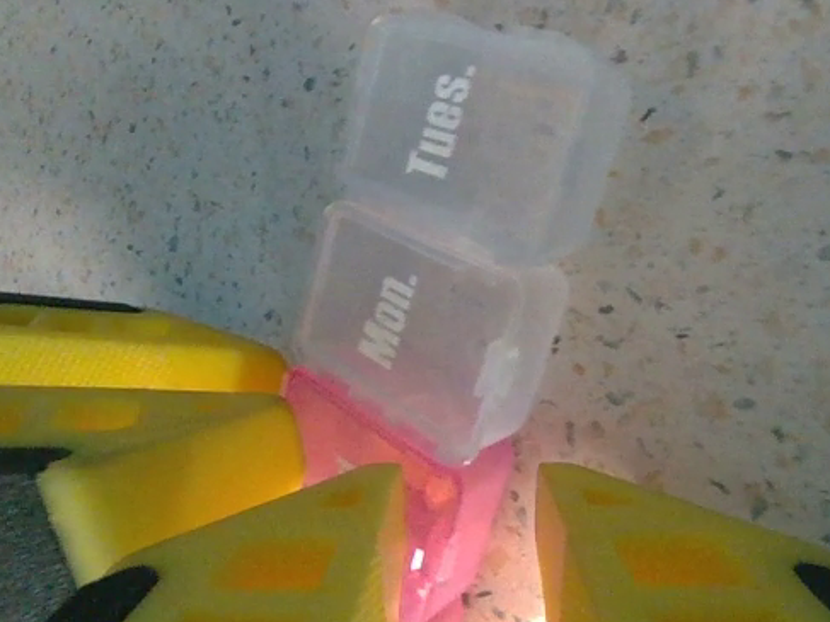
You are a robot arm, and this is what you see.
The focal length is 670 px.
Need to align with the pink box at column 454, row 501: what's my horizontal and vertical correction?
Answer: left 0.2 cm, then down 0.2 cm
